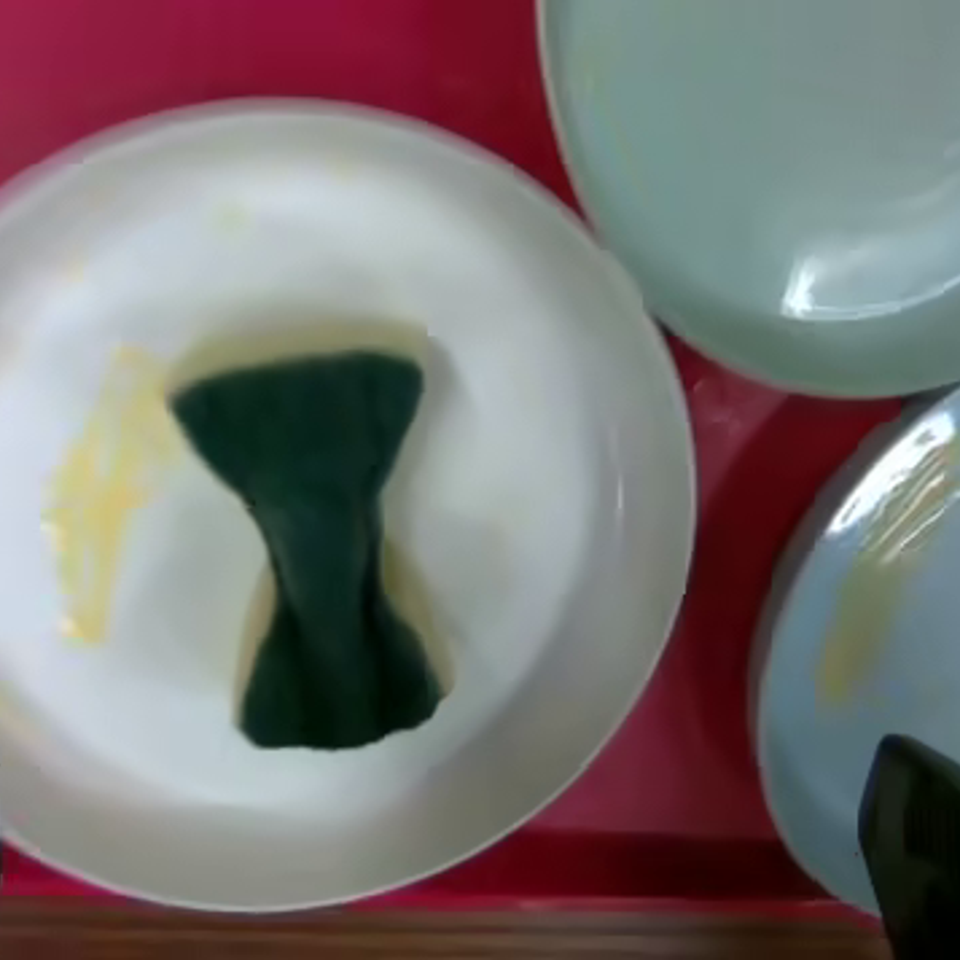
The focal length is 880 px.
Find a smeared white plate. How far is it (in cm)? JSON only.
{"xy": [1, 396], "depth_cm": 18.5}
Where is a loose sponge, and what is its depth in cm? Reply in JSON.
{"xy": [313, 541], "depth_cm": 18.2}
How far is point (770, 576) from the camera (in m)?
0.241
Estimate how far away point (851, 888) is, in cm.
25.8
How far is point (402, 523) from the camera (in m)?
0.212
